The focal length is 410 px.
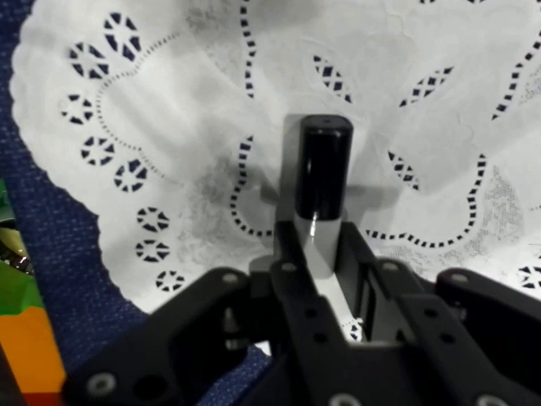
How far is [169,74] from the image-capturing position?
0.132 metres

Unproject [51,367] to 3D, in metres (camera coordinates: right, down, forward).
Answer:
(-0.654, 0.493, 1.190)

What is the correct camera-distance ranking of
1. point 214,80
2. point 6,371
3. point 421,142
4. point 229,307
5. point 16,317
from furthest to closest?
point 6,371, point 16,317, point 421,142, point 214,80, point 229,307

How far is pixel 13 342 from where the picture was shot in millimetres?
1134

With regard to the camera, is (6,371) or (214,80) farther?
(6,371)

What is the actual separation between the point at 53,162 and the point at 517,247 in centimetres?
18.8

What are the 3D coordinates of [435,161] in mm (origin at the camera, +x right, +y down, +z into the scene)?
(62, -16, 163)

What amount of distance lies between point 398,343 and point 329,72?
0.287ft

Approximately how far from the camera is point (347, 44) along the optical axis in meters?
0.137

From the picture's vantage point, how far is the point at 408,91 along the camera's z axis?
0.486 feet

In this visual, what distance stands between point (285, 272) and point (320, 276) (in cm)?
4.7

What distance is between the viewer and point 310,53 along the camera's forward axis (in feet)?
0.448

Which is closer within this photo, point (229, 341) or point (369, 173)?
point (229, 341)

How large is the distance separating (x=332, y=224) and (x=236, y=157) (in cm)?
4.4

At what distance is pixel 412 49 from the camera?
141 mm

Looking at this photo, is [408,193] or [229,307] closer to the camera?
[229,307]

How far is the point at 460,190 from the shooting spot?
170 millimetres

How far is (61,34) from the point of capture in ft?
0.402

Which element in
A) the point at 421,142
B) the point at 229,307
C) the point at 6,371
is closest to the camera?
the point at 229,307

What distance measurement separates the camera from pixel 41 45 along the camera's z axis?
123mm

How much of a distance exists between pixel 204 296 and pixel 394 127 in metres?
0.092

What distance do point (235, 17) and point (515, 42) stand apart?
0.092m

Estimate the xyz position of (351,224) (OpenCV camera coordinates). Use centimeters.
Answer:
(3.1, 0.8, 16.5)
